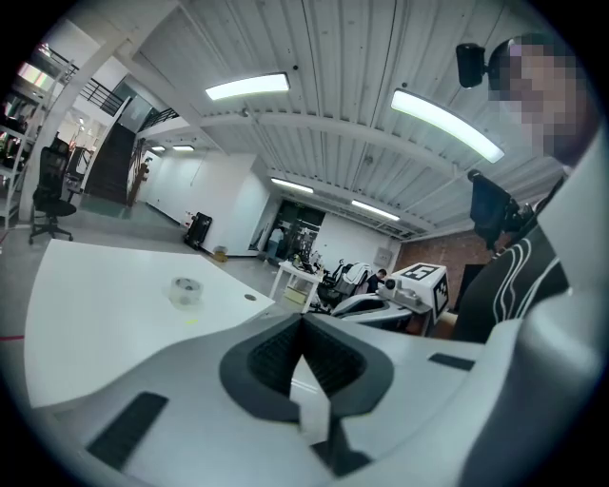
### Compare the depth of the spot at (238, 246) and the spot at (268, 248); which is closer to the camera?
The spot at (238, 246)

### Which is more close to camera, the spot at (255, 166) or the spot at (262, 227)?
The spot at (255, 166)

### Where along the depth axis is the spot at (187, 307), counting from the camera, in meters? Roughly is fine.
0.3 meters

